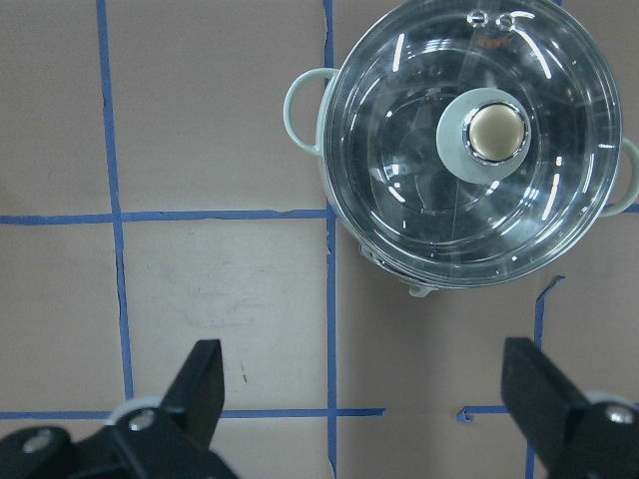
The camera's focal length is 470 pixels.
Which direction and how far sideways to align the fingertips with the lid in cm? Format: JSON Use signs: + is right.
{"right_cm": 8.3}
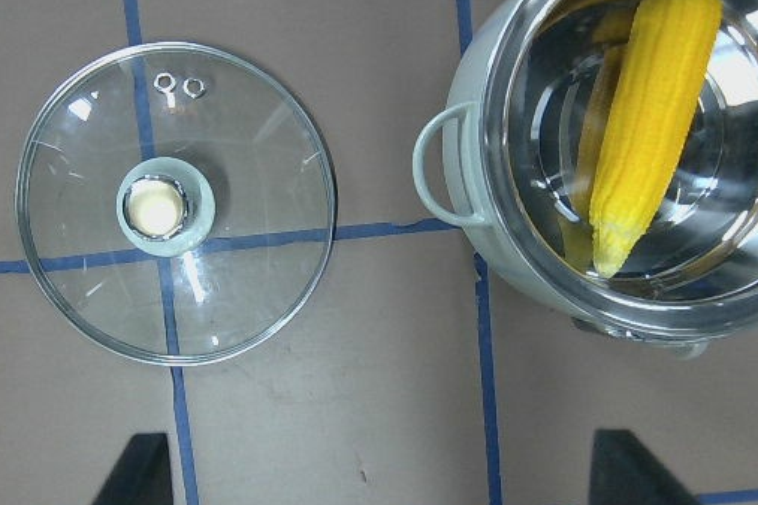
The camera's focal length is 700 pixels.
Which direction and how far sideways to align the fingertips with the lid at pixel (175, 199) in cm? Format: JSON Count right as positive.
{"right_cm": -11.9}
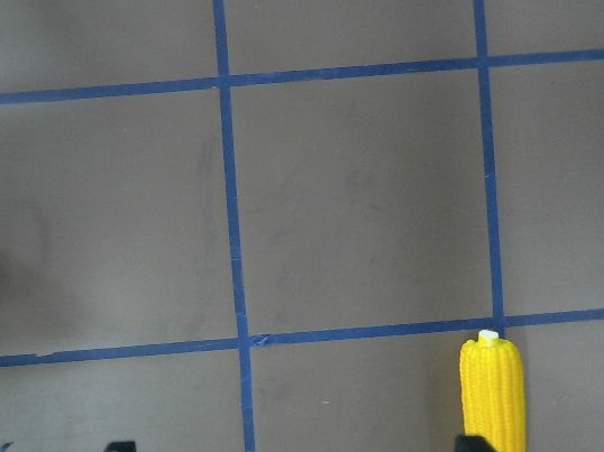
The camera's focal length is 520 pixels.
Which direction and how far sideways to align the fingertips with the yellow corn in cm? Format: JSON Count right as positive.
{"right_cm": 18.5}
